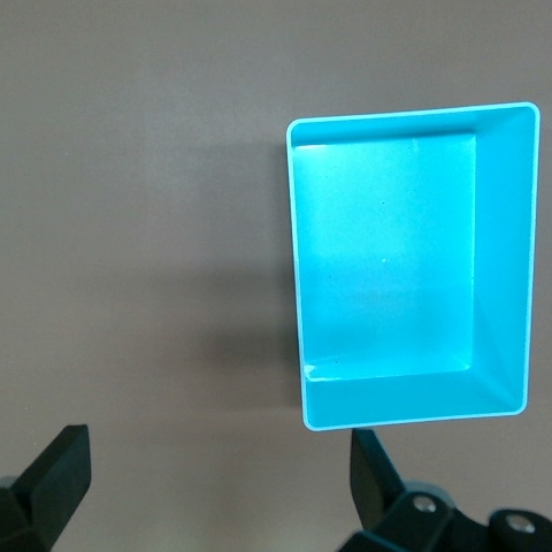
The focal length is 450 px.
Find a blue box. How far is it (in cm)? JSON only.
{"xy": [415, 201], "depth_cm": 53.1}
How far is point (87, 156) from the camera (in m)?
0.519
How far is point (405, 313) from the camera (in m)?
0.556
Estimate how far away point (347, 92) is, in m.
0.509
